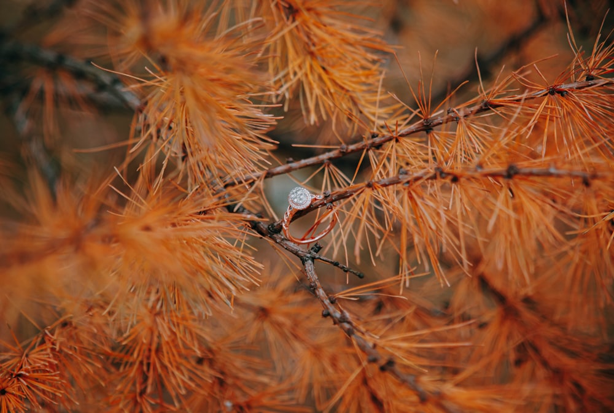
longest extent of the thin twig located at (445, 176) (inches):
4.8
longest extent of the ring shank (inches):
0.8
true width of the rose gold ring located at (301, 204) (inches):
0.9
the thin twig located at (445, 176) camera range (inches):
6.5
